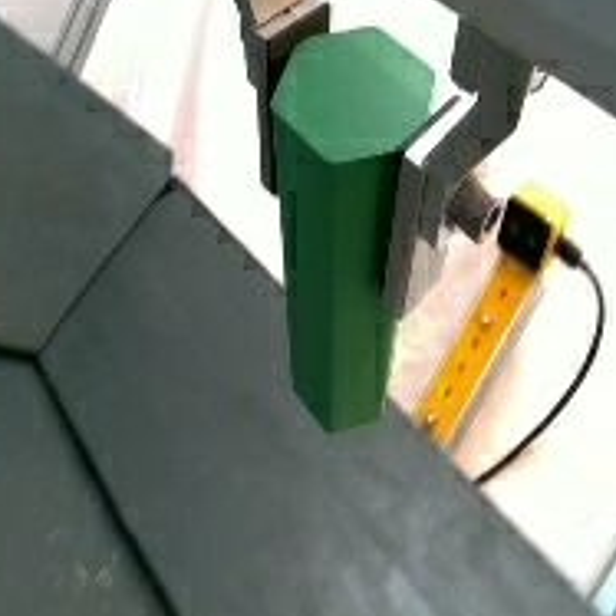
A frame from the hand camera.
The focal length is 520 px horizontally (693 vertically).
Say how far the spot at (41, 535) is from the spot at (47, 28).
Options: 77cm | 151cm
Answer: 77cm
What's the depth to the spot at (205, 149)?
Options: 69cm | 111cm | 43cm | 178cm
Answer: 69cm
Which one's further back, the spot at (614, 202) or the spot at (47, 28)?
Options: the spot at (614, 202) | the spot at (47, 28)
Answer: the spot at (47, 28)
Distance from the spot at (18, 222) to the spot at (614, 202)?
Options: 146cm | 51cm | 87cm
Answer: 51cm
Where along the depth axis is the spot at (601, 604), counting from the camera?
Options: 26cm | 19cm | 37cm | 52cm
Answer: 37cm
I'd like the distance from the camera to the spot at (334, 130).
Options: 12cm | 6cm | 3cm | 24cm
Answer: 12cm
